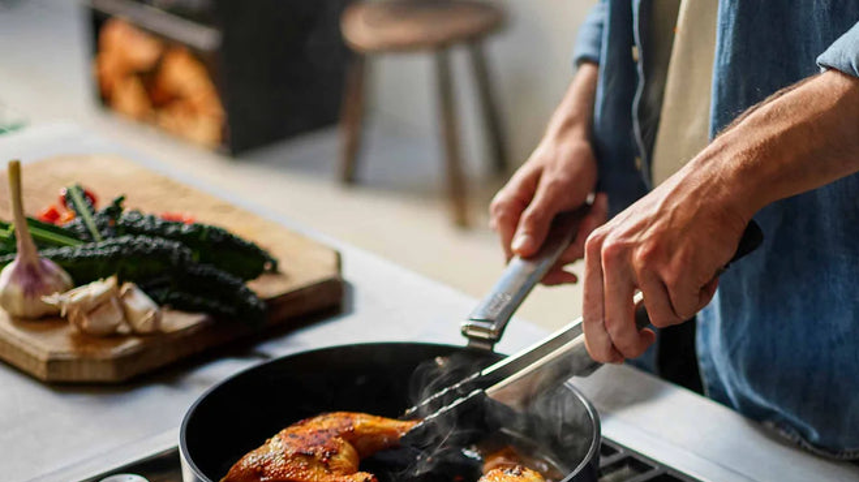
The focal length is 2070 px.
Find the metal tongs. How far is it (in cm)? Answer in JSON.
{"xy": [528, 370], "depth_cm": 142.3}
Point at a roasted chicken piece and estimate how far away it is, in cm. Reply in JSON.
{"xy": [318, 459], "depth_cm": 140.6}
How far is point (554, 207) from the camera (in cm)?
166.8
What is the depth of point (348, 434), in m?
1.45
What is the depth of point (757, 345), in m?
1.62
